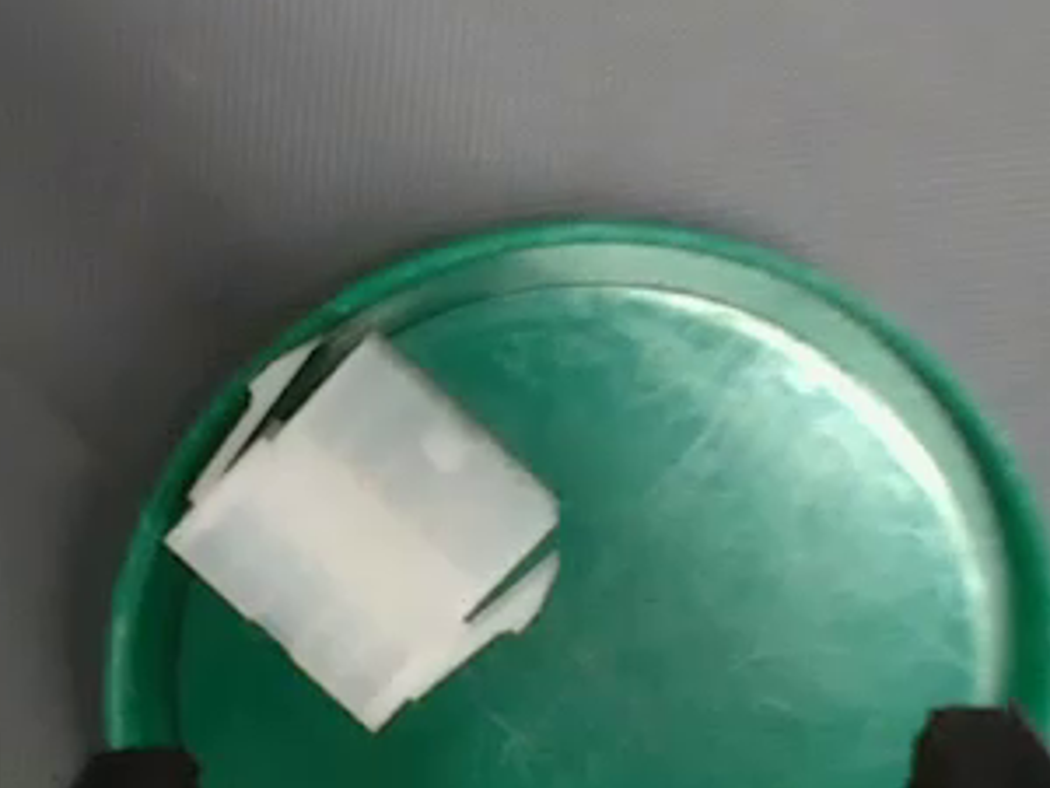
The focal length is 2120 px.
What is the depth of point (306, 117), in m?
0.19
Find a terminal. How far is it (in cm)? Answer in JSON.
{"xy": [372, 523], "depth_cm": 19.6}
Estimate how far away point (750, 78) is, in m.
0.19
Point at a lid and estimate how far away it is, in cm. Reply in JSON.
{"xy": [799, 516], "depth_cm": 19.9}
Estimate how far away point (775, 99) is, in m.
0.19
